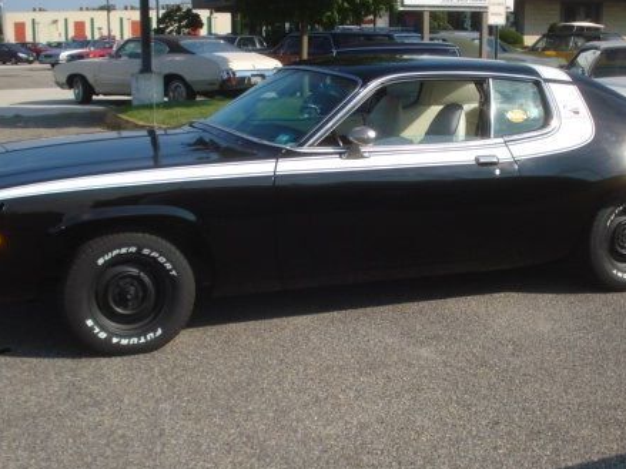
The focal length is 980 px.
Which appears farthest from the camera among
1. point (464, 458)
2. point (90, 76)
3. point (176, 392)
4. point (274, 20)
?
point (90, 76)

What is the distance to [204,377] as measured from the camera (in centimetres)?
477

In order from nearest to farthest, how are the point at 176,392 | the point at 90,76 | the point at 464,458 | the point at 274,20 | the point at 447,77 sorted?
the point at 464,458, the point at 176,392, the point at 447,77, the point at 274,20, the point at 90,76

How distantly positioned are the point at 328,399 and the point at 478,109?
2.28 m

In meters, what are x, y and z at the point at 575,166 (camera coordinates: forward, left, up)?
(5.87, -1.58, 0.41)

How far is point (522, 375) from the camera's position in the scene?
4.78 metres

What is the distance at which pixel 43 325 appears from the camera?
5.55m

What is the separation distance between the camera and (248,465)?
12.5ft

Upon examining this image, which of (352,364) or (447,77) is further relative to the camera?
(447,77)

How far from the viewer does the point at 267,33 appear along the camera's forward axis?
39.5 meters

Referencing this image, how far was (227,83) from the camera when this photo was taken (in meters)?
18.0

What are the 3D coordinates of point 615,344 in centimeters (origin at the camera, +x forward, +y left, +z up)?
(524, -163, -59)

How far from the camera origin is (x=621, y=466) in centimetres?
379

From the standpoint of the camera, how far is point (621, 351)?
5128mm

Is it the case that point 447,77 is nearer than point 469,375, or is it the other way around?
point 469,375

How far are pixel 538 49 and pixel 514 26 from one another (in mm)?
21412

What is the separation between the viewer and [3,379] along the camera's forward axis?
4734 mm

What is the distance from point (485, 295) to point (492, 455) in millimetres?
2356

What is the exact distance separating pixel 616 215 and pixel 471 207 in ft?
3.60

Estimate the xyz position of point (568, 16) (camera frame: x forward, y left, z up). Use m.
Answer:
(45.02, -11.74, 10.03)

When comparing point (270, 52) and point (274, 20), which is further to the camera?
point (270, 52)

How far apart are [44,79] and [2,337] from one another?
103 feet

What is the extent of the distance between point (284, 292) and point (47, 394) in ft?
6.51
